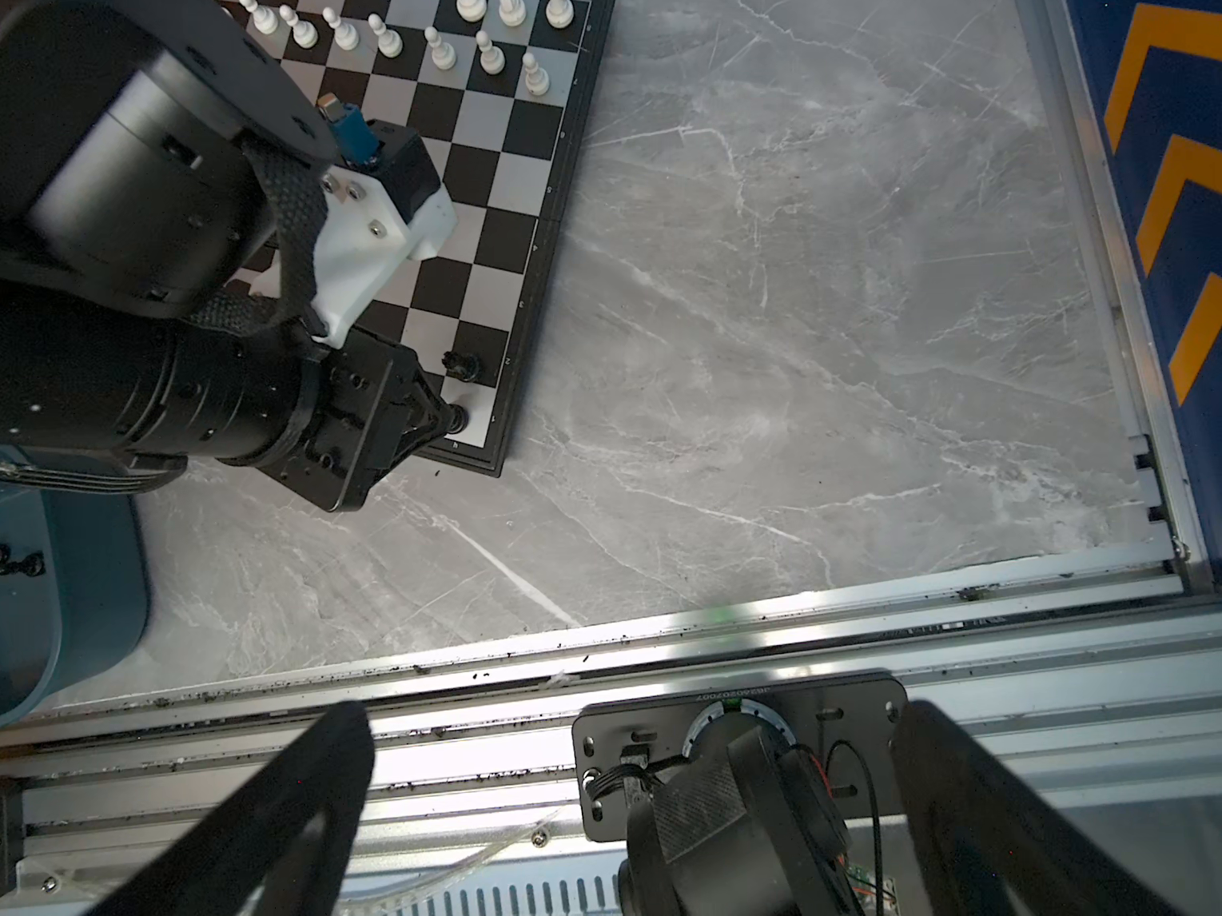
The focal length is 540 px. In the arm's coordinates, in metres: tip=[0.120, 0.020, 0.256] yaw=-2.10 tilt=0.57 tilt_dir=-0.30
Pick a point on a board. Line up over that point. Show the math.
Board: at (459, 301)
Going straight down, the gripper lands at: (680, 542)
Offset right in the image ≈ -0.142 m
Offset up in the image ≈ 0.145 m
Image right, in the arm's axes = (cos(yaw), sin(yaw)) = (cos(-2.10), sin(-2.10)) = (-0.505, -0.863)
Image up, in the arm's axes = (-sin(yaw), cos(yaw)) = (0.863, -0.505)
Move = offset right × image right + offset up × image up = -0.142 × (-0.505, -0.863) + 0.145 × (0.863, -0.505) = (0.197, 0.049) m
Goal = tip + move = (0.120, 0.020) + (0.197, 0.049) = (0.317, 0.069) m
Length of the move = √(0.197² + 0.049²) = 0.203 m
Lined up to begin with (within 0.02 m)? 0.203 ≥ 0.02, so no
